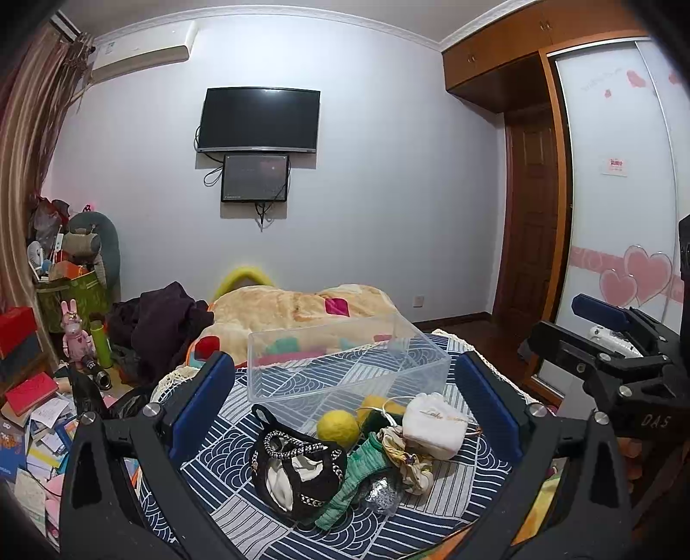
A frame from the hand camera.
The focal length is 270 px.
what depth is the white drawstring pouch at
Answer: 22.3 centimetres
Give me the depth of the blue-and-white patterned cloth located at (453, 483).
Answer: 19.6 centimetres
